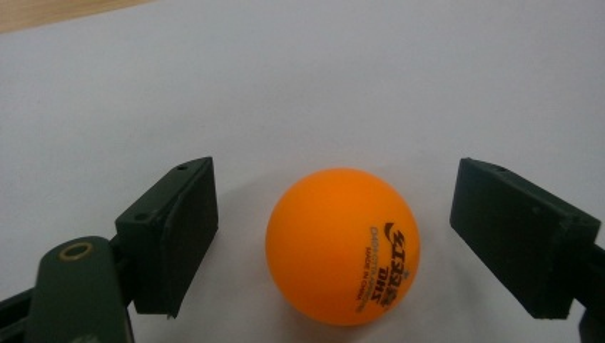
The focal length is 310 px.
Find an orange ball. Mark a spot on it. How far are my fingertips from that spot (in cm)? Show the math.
Where the fingertips would meet: at (330, 177), depth ≈ 11.2 cm
Orange ball: at (343, 240), depth ≈ 6.6 cm
Ahead = object depth - fingertip depth = 6.6 - 11.2 = -4.6 cm
Right of the fingertips ≈ -0.1 cm
Down from the fingertips ≈ 1.3 cm
Distance = √(ahead² + right² + down²) = √((-4.6)² + (-0.1)² + 1.3²) = 4.8 cm
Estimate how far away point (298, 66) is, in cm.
14.5
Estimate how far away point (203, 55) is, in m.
0.14
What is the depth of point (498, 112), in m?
0.14
